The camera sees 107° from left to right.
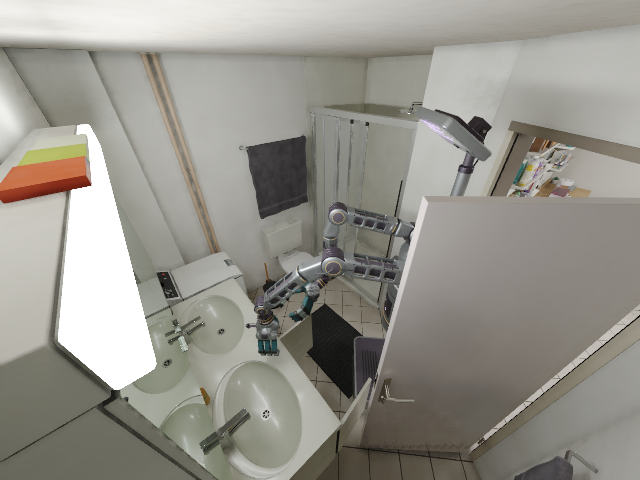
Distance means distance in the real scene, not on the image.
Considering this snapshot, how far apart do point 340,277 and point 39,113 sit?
9.134ft

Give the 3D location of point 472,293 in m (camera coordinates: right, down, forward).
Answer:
(0.490, 0.172, 0.760)

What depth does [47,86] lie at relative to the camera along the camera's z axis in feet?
4.016

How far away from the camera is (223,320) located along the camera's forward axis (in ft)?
5.777

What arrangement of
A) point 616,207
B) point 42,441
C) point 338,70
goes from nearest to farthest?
point 42,441
point 616,207
point 338,70

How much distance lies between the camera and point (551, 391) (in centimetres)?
108.8

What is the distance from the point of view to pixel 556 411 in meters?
1.077

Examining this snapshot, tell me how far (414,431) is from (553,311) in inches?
48.09

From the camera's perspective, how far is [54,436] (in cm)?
23.3

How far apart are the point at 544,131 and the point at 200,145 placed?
2154 mm

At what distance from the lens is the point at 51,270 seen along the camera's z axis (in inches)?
10.48

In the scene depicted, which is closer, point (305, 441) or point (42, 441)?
point (42, 441)

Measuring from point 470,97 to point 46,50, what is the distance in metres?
2.210

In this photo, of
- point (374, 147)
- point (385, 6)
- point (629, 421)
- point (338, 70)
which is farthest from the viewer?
point (374, 147)

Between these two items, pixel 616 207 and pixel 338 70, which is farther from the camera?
pixel 338 70

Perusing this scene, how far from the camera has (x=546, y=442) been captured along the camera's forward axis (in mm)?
1135

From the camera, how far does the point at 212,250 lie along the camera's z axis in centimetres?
232.4

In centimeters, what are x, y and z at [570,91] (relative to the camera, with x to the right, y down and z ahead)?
(98.0, -58.1, 92.5)

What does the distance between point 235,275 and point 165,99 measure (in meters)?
1.376

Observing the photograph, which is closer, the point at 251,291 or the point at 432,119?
the point at 432,119

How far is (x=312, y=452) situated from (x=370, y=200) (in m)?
2.816

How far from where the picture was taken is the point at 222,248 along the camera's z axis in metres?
2.462

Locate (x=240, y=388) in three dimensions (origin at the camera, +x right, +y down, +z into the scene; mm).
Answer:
(-452, 844, 1345)
